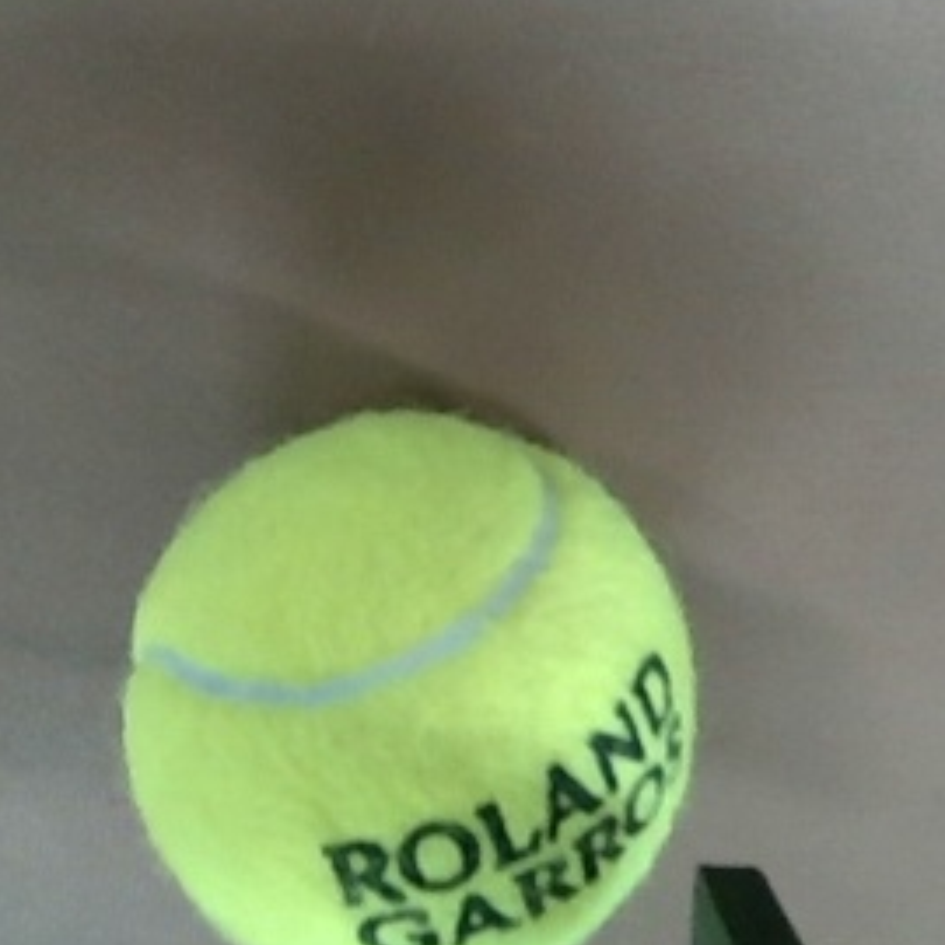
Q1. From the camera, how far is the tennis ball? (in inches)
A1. 5.2 inches

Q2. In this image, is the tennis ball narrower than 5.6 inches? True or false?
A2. True

